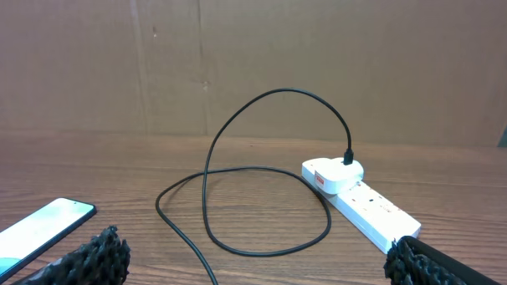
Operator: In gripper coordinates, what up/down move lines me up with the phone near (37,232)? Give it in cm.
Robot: Down 16.7 centimetres.
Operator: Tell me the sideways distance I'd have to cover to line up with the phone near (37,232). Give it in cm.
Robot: Left 29.0 centimetres.
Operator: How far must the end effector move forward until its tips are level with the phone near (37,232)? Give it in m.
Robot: 0.193 metres.
